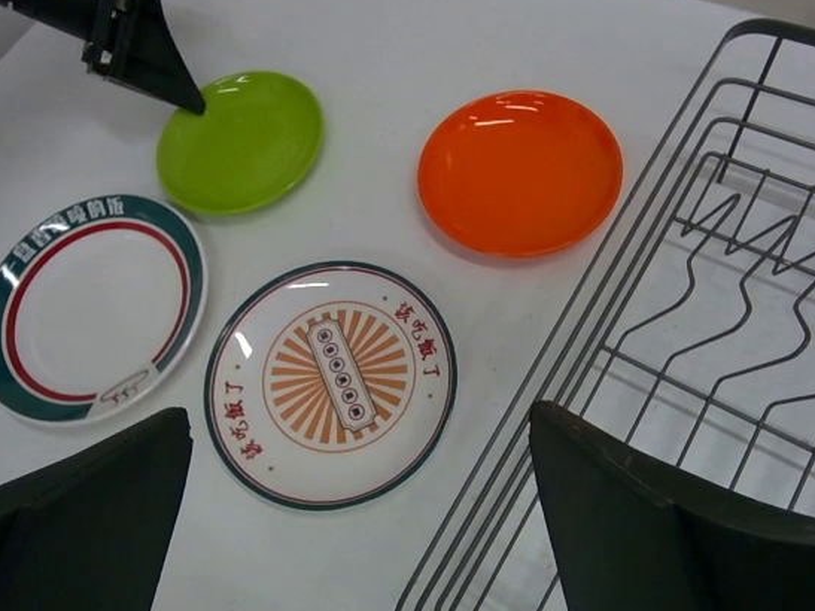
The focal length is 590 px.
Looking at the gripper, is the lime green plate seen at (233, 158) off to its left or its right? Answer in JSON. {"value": "left"}
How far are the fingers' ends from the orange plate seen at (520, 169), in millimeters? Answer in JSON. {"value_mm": 360}
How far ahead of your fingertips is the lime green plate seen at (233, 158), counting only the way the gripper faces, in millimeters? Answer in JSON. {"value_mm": 368}
